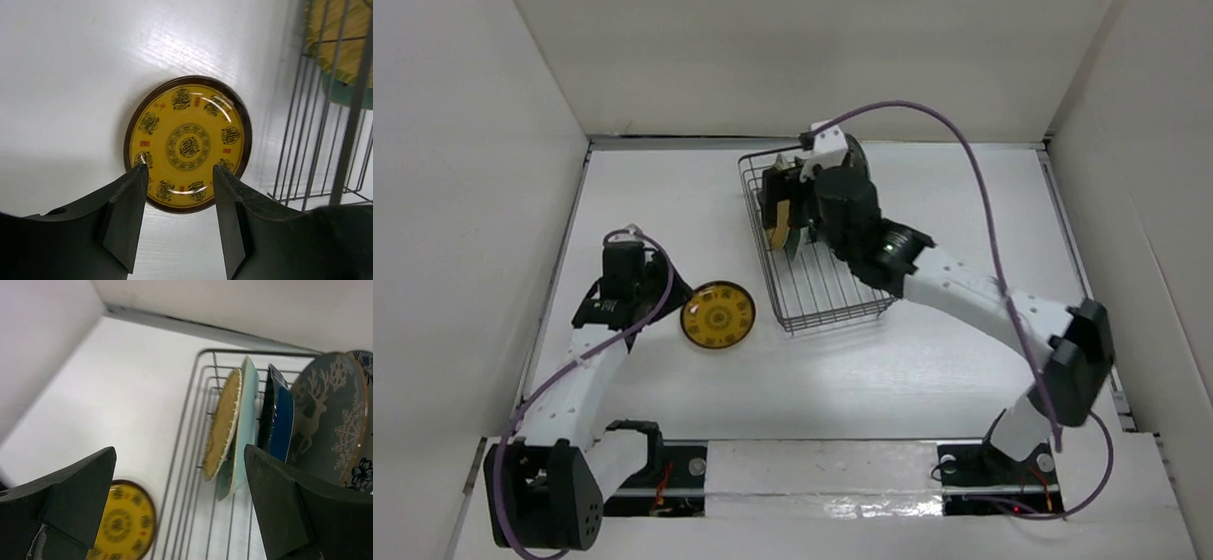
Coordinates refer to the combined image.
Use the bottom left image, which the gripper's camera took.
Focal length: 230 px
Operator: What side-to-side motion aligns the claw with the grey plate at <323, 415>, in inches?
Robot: I'd say 7.4 inches right.
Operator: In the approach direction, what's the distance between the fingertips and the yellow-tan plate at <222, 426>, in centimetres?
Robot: That'd be 12.5 centimetres.
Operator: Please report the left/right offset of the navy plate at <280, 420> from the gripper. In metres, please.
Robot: 0.124 metres right, more or less.
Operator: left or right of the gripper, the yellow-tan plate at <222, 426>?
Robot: From what I can see, right.
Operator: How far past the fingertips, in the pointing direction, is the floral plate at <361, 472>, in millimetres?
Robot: 21 millimetres more.
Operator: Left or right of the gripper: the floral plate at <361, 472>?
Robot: Looks like right.
